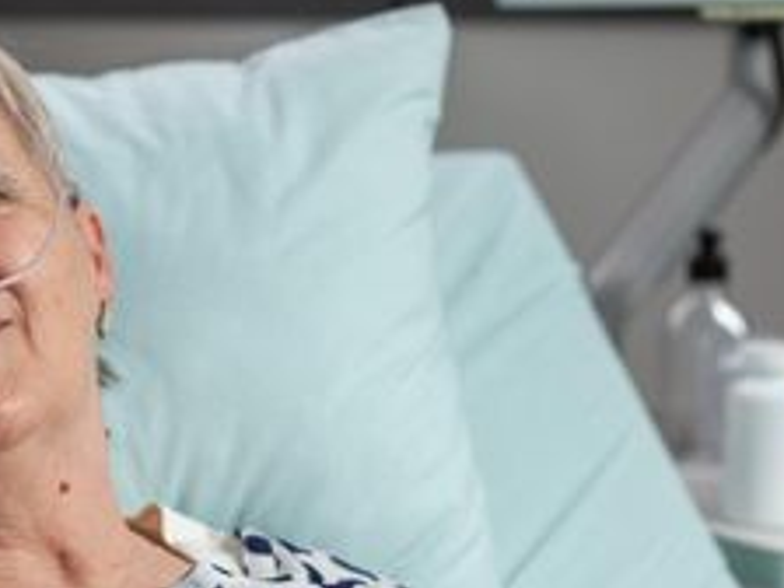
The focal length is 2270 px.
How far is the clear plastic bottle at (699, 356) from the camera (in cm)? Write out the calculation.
Opposite edges: (723, 237), (668, 445)
Real span ≈ 20.8 cm
Span in the image = √((723 − 668)² + (445 − 237)²) = 215 px
Distance from the camera = focal length × real span ÷ span in the image = 2270 × 20.8 ÷ 215 = 219.6 cm
